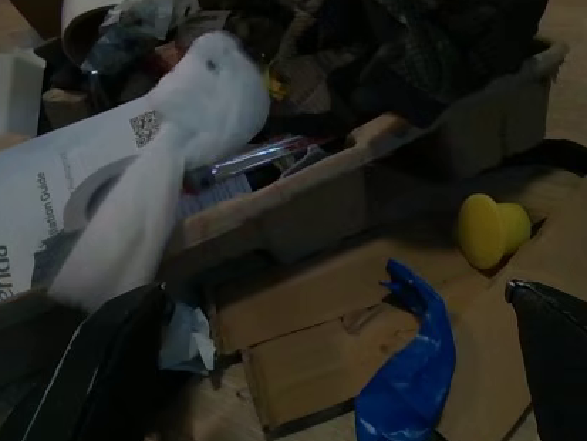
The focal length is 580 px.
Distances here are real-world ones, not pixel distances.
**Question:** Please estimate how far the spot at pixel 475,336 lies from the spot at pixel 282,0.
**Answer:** I get 17.8 centimetres.

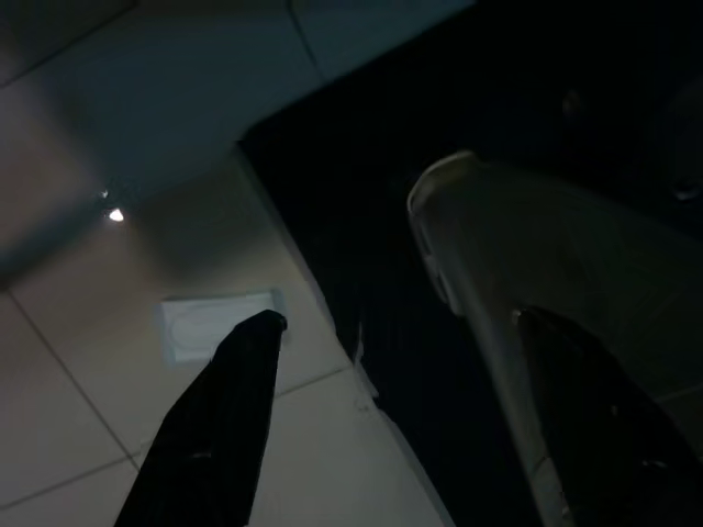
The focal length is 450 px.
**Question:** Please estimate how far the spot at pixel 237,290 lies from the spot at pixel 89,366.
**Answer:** I get 26.8 centimetres.

